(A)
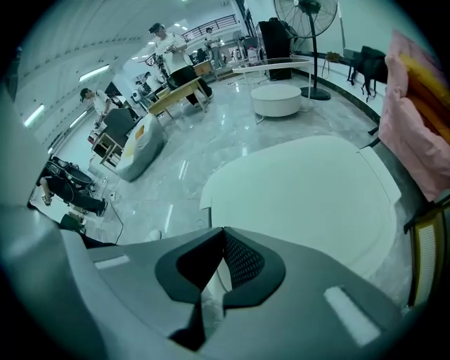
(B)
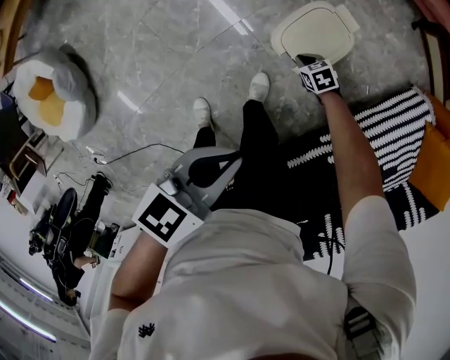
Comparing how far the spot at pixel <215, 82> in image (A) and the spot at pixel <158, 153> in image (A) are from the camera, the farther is the spot at pixel <215, 82> in image (A).
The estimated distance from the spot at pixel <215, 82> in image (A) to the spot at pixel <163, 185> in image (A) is 147 inches.
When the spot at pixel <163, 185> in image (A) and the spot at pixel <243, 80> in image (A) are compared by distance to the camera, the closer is the spot at pixel <163, 185> in image (A).
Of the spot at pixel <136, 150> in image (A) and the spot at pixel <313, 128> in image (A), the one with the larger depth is the spot at pixel <136, 150> in image (A).
